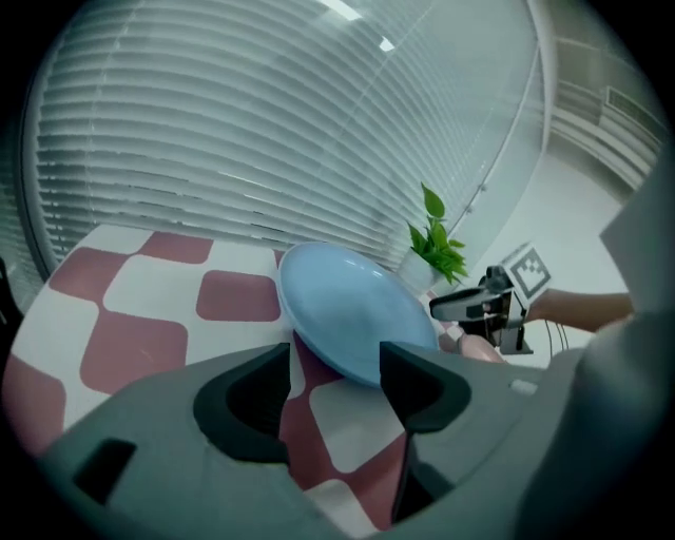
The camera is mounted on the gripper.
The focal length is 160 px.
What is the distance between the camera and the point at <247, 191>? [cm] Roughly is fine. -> The depth is 21 centimetres.
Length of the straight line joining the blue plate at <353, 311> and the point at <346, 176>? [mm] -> My estimate is 233 millimetres.
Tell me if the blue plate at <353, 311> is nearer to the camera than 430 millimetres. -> yes
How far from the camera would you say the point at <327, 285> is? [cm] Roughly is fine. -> Roughly 24 centimetres.
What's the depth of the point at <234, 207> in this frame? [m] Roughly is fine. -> 0.21 metres, roughly.
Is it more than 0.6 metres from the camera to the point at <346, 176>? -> no
